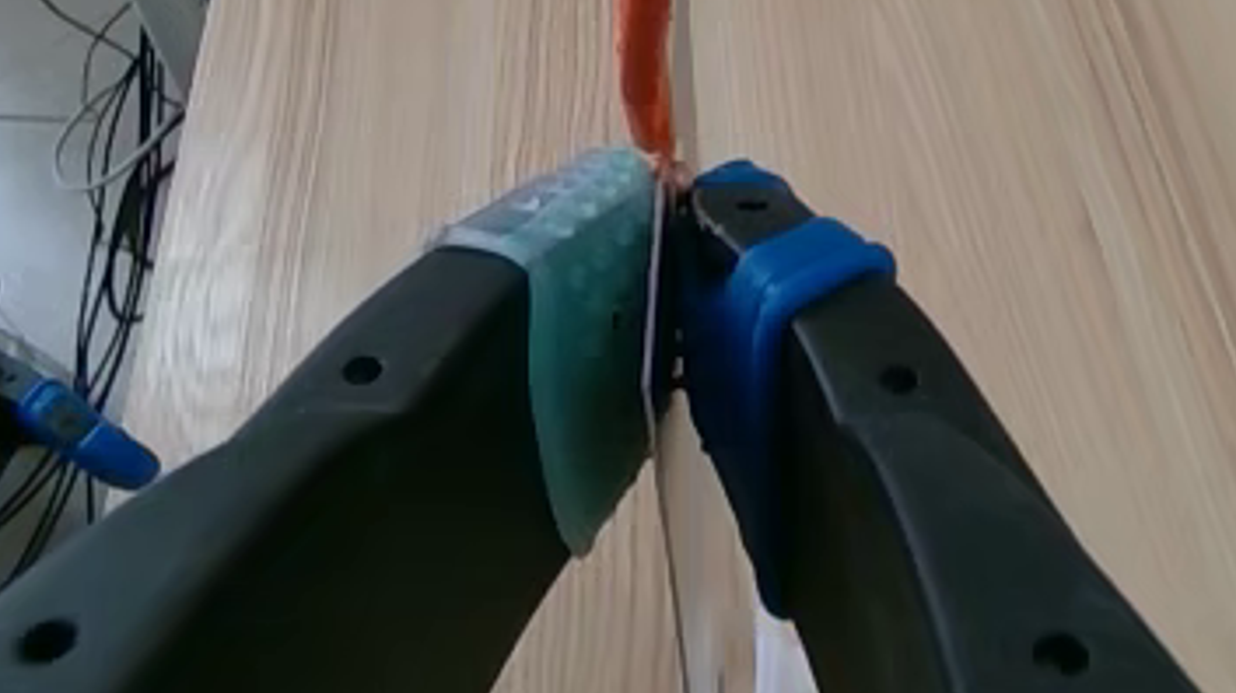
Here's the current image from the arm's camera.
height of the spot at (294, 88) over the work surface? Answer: roughly 0.0 inches
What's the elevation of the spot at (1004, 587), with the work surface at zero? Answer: roughly 13.3 inches
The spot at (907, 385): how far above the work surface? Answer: roughly 12.8 inches
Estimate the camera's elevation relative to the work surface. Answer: roughly 16.0 inches
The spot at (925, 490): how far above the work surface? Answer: roughly 13.2 inches
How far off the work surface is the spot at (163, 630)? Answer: roughly 13.5 inches
